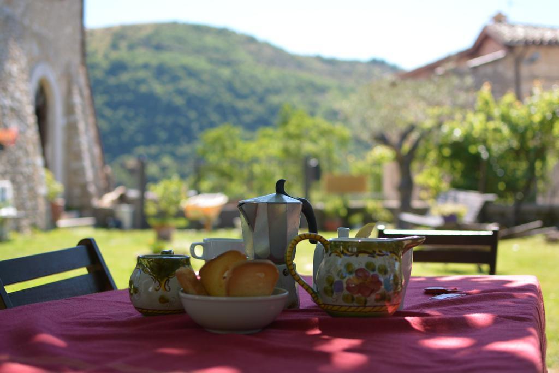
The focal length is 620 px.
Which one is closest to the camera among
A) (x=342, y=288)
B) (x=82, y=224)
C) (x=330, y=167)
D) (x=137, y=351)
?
(x=137, y=351)

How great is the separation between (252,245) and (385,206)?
11.3m

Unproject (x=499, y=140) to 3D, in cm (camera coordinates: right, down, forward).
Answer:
(408, -86, 1142)

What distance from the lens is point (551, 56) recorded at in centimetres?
1736

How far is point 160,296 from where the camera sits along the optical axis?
1.38 m

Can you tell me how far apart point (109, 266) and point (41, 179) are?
5390 mm

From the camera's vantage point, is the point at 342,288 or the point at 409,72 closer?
the point at 342,288

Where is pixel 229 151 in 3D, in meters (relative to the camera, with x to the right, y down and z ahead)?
(-1.58, -1.11, 19.34)

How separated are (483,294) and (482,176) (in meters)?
10.5

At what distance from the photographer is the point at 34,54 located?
11930mm

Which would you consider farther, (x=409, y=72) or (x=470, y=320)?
(x=409, y=72)

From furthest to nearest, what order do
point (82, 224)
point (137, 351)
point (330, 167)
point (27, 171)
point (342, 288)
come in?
point (330, 167), point (82, 224), point (27, 171), point (342, 288), point (137, 351)

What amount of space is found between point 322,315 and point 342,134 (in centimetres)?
2204

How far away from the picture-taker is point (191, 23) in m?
52.1

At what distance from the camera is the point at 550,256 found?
7.53 metres

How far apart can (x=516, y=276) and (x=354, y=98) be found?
1668 centimetres

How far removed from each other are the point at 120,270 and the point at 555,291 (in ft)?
13.2

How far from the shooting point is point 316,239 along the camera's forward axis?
138cm

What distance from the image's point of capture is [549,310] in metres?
4.51

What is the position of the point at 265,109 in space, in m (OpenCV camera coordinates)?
(-0.88, -4.86, 38.91)

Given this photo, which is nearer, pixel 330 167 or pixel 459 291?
pixel 459 291

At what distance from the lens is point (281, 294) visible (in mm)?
1249

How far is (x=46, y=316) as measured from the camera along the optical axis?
1.37 m
